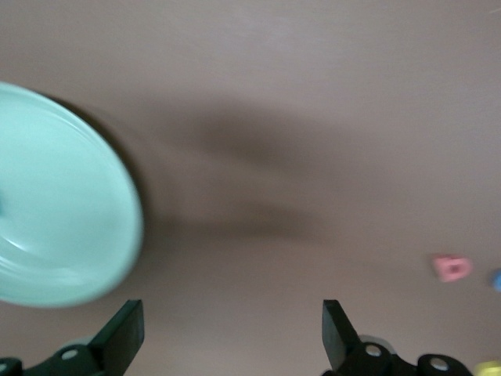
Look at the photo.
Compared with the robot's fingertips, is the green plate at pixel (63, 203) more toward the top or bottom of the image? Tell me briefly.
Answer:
The green plate at pixel (63, 203) is closer to the top edge than the robot's fingertips.
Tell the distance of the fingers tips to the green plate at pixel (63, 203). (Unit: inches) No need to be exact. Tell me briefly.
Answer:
roughly 8 inches
